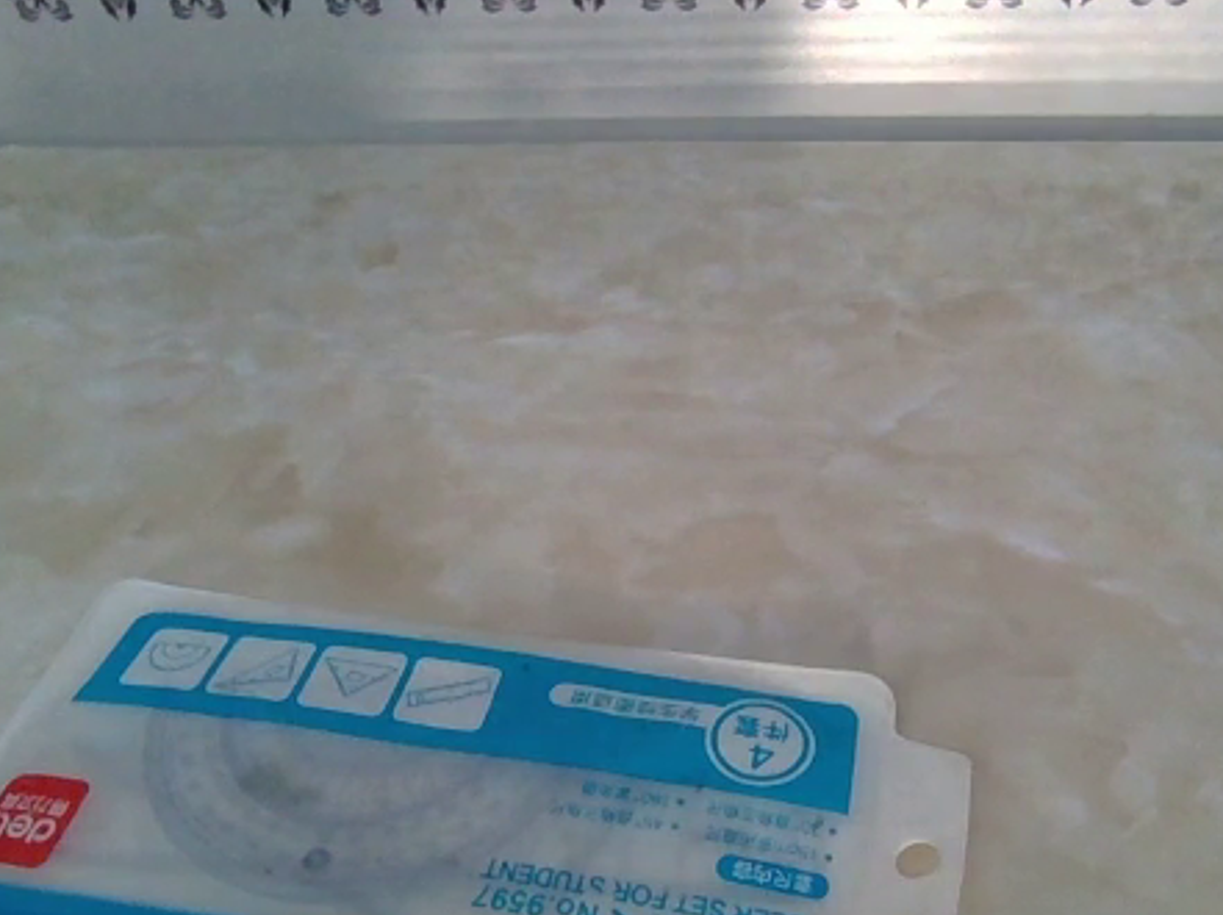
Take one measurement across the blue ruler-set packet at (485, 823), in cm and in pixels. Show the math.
Real size ≈ 18.8 cm
Opposite edges: (5, 732), (955, 914)
Size in pixels = √((955 − 5)² + (914 − 732)²) = 967 px
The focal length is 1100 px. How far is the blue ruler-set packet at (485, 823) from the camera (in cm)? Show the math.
Distance = focal length × real size ÷ size in pixels = 1100 × 18.8 ÷ 967 = 21.4 cm
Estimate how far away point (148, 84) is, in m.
0.423
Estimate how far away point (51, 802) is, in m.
0.204
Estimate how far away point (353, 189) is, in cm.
38.3
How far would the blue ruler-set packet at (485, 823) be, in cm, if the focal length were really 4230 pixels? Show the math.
Distance = focal length × real size ÷ size in pixels = 4230 × 18.8 ÷ 967 = 82.2 cm
